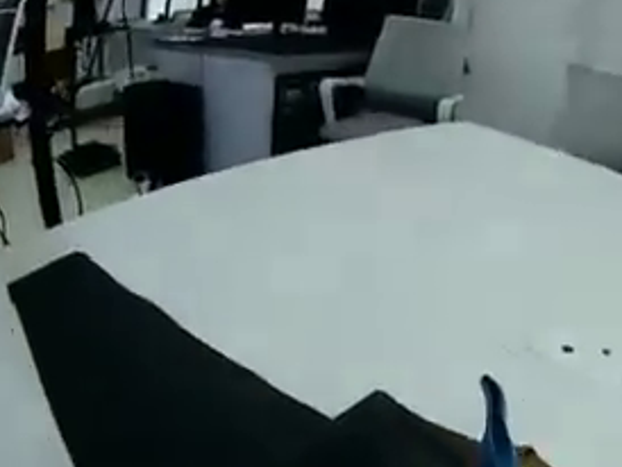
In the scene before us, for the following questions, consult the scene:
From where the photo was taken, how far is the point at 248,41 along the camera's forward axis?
2373 millimetres

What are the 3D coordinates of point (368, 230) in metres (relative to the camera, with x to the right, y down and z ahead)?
(0.059, -0.003, 0.485)

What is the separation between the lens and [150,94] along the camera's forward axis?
2.439 metres

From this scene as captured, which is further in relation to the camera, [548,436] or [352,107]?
[352,107]

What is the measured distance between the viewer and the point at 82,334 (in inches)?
12.94

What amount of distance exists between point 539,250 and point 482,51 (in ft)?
6.864

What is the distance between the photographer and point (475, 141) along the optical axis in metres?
0.836

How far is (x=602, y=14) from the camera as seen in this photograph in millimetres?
1914

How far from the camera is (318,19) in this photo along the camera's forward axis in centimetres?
354.5

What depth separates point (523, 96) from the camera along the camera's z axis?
212.7 centimetres

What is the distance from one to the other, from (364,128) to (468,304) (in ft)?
5.624

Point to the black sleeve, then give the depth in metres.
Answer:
[178, 393], 0.280 metres

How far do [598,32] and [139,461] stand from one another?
2.536 metres

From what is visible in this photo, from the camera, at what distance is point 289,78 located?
203.5 cm

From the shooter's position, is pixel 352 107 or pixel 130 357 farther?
pixel 352 107

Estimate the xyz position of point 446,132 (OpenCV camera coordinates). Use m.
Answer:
(0.249, -0.196, 0.878)

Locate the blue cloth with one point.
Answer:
[491,449]

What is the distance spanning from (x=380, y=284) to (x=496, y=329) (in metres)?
0.104
